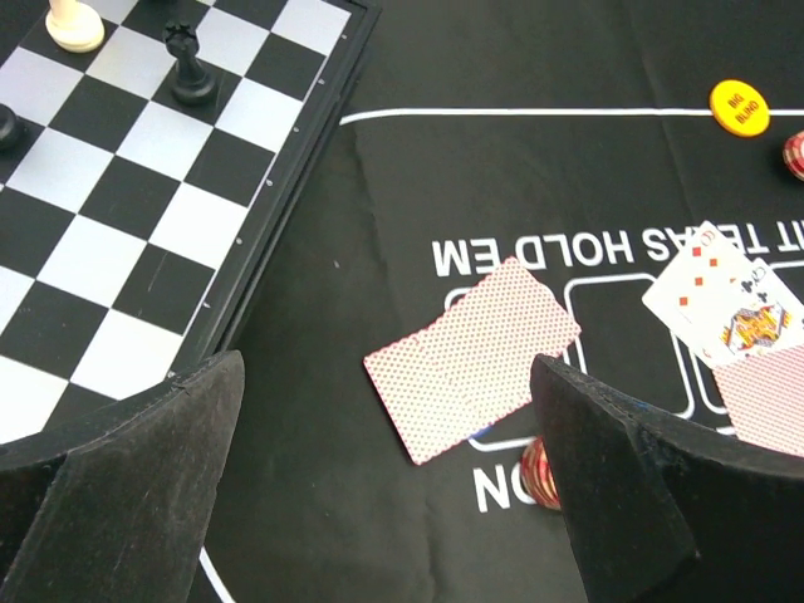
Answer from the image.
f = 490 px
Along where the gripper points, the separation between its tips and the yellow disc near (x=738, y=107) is 28 centimetres.
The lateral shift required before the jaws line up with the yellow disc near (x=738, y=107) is 27 centimetres right.
